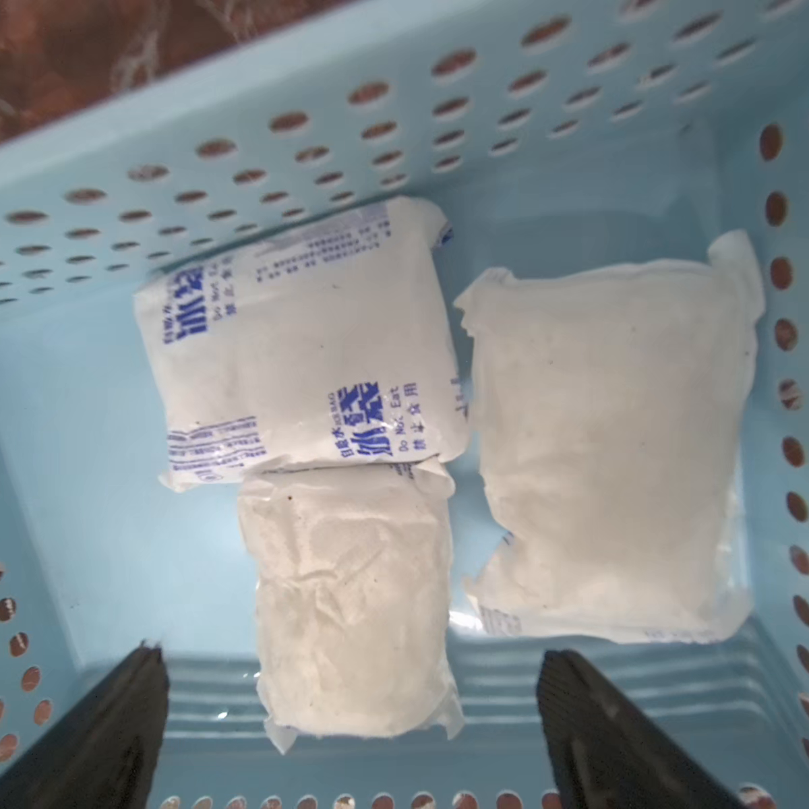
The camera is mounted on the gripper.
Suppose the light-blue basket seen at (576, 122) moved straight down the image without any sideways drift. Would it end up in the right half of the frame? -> yes
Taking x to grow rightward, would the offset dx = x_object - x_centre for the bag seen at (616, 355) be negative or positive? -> positive
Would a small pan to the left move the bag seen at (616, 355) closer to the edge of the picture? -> yes
